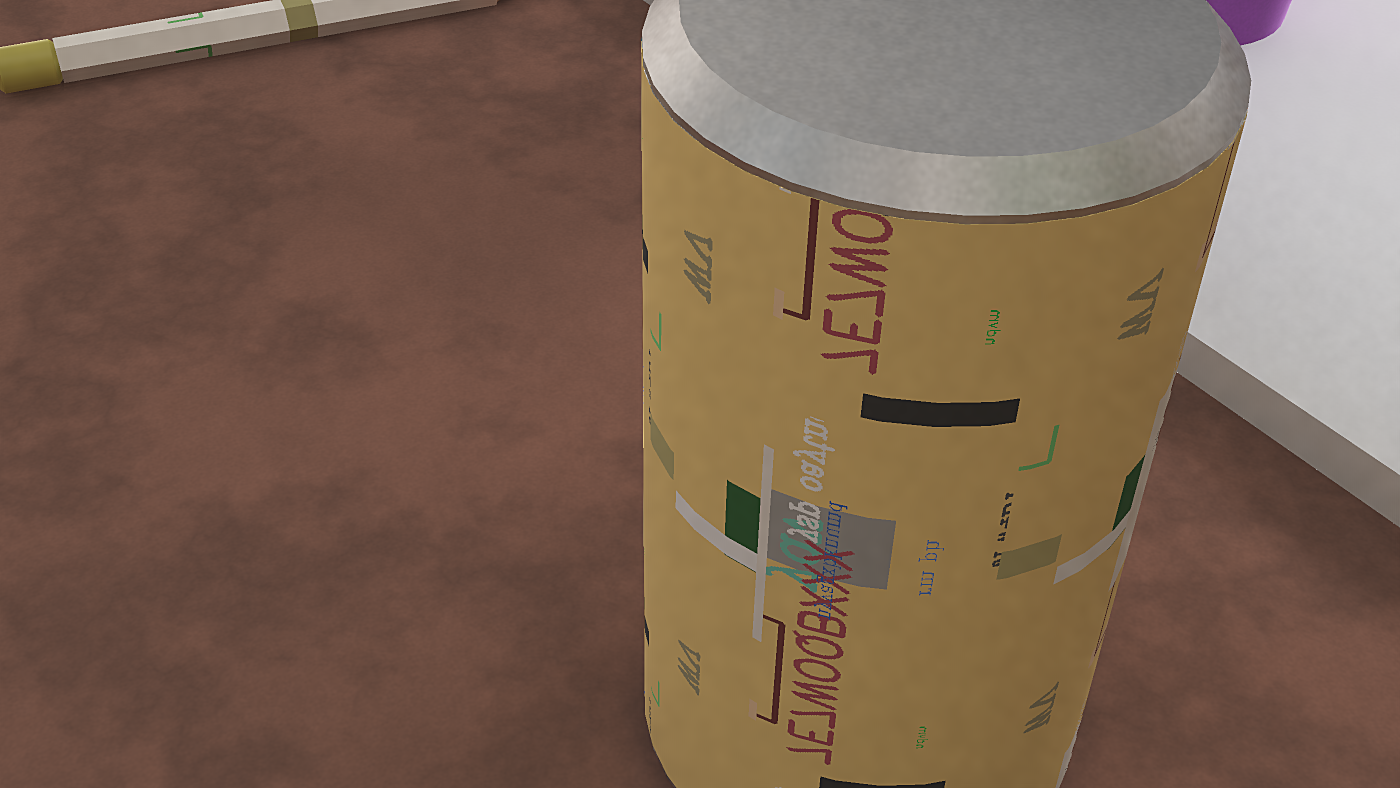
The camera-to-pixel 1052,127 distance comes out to 16 centimeters.
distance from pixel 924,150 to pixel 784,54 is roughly 2 centimeters
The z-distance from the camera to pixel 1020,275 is 16 centimeters.
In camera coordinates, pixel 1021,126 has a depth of 16 centimeters.
